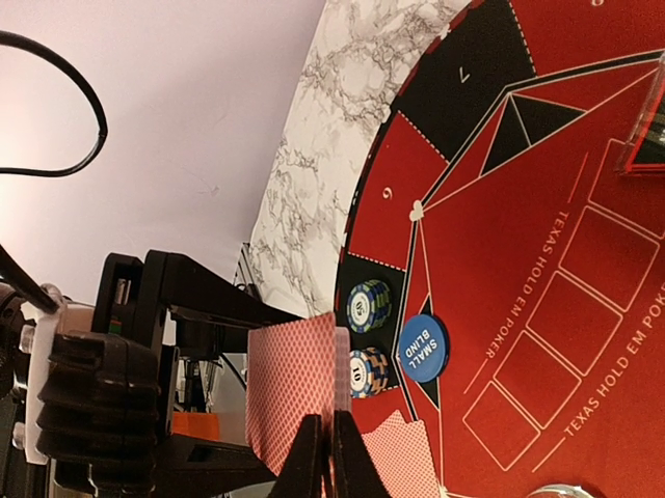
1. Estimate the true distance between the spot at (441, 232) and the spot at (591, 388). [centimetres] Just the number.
14.4
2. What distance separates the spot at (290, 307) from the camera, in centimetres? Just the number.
46.4
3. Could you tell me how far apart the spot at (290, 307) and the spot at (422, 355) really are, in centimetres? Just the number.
25.5
